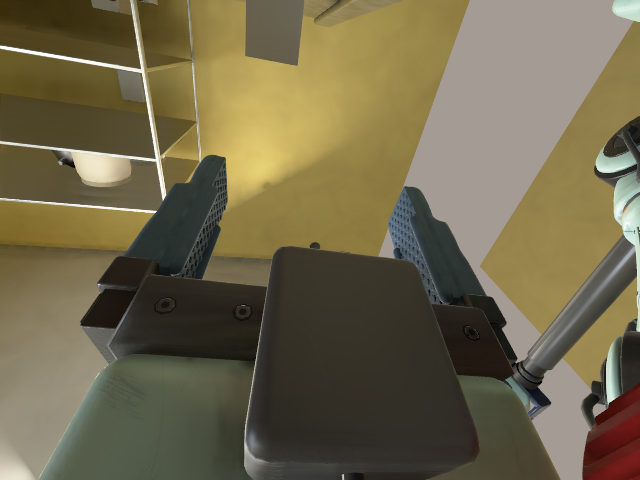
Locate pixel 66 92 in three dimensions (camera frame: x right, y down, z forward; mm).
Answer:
(-1834, -1067, 2010)

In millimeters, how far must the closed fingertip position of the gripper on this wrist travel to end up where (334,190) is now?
2595

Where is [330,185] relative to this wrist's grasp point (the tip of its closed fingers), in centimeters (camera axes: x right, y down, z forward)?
(10.4, -49.8, 251.6)

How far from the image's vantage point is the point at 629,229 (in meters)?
0.30

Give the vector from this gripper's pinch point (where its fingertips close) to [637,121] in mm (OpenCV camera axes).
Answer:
(390, -118, 183)

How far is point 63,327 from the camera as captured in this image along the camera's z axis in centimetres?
204.8

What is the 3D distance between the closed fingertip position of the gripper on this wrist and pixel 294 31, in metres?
0.14

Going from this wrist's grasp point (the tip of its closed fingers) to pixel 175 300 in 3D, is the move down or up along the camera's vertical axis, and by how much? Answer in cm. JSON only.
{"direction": "down", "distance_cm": 4.1}

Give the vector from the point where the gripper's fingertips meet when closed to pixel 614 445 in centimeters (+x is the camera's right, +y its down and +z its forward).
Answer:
(4.3, 5.4, -11.9)

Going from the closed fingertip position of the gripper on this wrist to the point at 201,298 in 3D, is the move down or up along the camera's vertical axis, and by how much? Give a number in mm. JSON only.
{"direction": "down", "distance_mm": 40}

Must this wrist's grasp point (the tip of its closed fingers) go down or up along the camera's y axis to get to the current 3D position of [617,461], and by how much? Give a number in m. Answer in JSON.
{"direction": "down", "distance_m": 0.053}

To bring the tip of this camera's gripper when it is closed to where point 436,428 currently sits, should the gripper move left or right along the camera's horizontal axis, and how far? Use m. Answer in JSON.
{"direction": "right", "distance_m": 0.018}

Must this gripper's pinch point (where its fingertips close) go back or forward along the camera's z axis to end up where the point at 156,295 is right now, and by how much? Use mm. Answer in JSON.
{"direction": "back", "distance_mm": 89}

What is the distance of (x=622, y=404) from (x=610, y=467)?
12 mm

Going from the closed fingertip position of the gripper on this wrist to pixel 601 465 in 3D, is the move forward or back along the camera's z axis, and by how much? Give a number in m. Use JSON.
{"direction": "back", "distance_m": 0.120}

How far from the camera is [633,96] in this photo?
7.331 ft

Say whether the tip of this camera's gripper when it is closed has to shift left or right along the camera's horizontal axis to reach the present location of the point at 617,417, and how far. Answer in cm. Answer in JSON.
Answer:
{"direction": "right", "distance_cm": 4.4}

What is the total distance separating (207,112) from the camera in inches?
86.24
